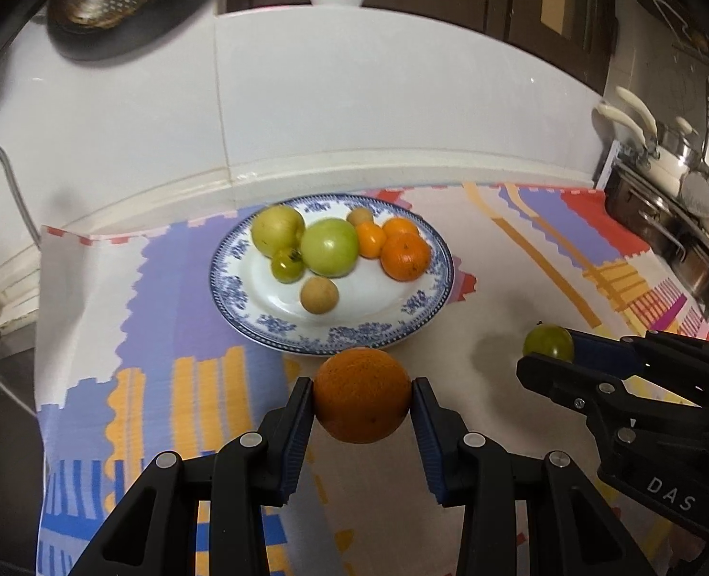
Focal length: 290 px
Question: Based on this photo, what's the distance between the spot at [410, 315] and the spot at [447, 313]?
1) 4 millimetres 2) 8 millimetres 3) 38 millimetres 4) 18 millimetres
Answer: 3

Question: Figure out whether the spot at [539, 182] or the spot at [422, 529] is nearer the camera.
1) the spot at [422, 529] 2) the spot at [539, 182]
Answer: 1

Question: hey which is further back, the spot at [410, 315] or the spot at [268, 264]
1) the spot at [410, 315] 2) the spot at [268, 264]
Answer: 2

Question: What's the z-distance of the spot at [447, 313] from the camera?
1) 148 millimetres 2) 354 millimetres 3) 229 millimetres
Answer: 3

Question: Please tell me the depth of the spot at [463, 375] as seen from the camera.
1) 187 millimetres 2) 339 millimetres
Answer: 1

